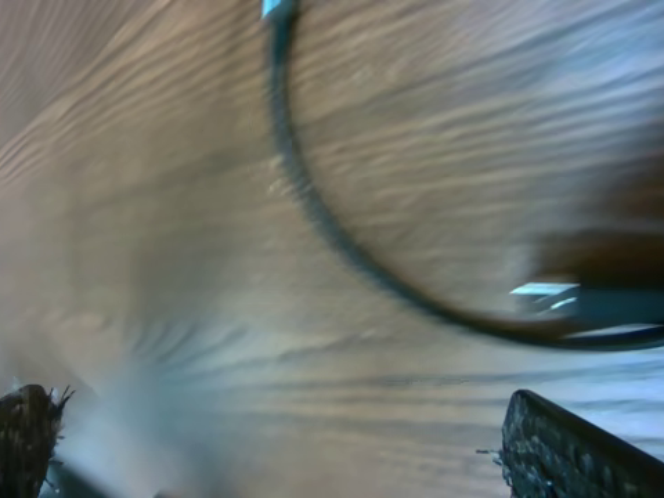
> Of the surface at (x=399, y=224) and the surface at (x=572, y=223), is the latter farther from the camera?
no
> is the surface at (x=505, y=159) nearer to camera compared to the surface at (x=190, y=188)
yes
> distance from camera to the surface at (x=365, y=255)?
6.9 inches
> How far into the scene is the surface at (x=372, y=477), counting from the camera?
8.7 inches
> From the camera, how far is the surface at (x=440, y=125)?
5.6 inches
